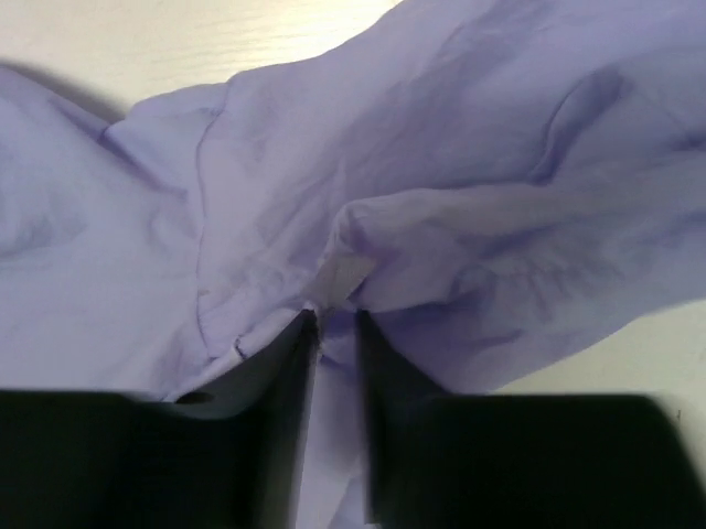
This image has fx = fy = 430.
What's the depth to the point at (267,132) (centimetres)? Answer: Around 16.7 cm
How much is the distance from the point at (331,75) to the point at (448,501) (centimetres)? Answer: Around 15.9 cm
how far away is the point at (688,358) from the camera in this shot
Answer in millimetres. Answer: Around 197 mm
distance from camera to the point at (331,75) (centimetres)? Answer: Around 16.0 cm
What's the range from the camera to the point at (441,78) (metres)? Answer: Around 0.153 m
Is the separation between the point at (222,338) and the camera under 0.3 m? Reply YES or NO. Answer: YES
